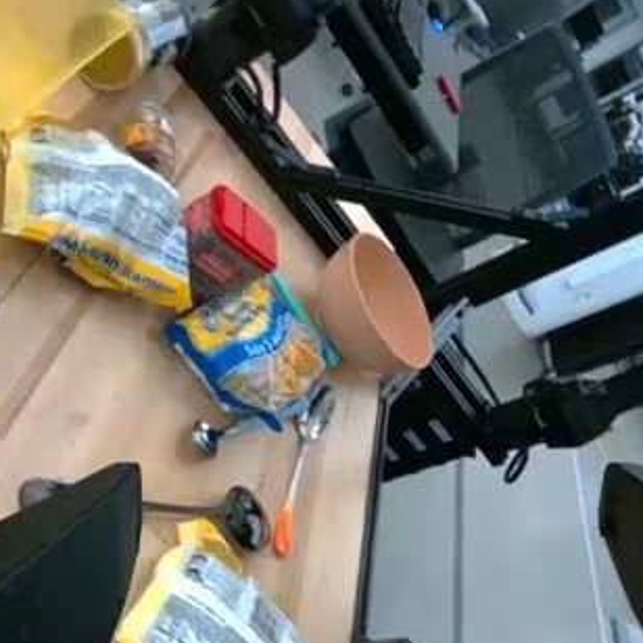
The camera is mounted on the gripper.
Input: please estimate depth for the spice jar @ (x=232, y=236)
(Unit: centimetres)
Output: Close to 46.9 cm.
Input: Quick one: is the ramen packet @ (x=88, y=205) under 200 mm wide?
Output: Yep
